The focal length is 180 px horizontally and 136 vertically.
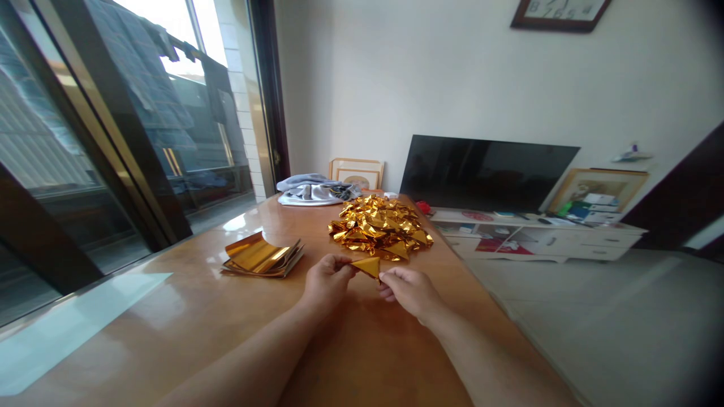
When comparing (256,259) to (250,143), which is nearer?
(256,259)

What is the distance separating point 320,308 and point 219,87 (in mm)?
2902

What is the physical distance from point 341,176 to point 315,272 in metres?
1.471

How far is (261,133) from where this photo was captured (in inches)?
48.46

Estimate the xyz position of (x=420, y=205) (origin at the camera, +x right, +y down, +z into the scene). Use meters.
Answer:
(0.448, -0.033, 1.427)

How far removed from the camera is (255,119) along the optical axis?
1192mm

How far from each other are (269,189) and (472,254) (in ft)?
6.246

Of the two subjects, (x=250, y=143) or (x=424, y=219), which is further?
(x=250, y=143)

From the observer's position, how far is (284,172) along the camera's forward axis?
4.765ft

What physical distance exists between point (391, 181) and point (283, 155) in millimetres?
905

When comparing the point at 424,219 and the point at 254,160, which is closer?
the point at 424,219

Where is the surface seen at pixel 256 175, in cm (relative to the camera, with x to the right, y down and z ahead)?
(-86.8, -36.5, 146.7)

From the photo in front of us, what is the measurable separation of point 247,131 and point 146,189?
0.940 metres

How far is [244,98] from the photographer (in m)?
1.138

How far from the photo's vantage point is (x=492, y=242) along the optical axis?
6.805 feet

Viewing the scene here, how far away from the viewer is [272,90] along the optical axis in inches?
44.00

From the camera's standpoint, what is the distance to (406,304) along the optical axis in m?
0.272

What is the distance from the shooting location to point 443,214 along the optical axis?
1534 mm

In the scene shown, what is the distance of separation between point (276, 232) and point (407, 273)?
1698 mm

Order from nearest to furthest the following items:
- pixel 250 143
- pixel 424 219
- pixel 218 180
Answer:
pixel 424 219
pixel 218 180
pixel 250 143

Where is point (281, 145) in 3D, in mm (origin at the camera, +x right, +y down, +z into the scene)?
(-609, -619, 1329)

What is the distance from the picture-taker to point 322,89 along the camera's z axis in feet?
4.283

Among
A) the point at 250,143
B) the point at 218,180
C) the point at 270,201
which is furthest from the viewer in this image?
the point at 270,201
